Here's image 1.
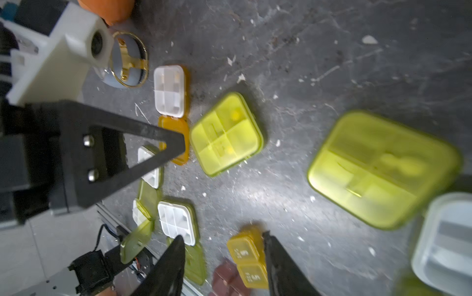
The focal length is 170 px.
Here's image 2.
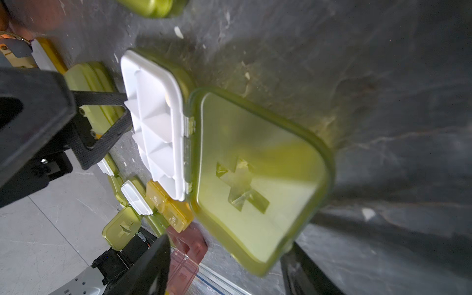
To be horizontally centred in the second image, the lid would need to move right.
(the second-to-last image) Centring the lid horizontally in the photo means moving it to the left.
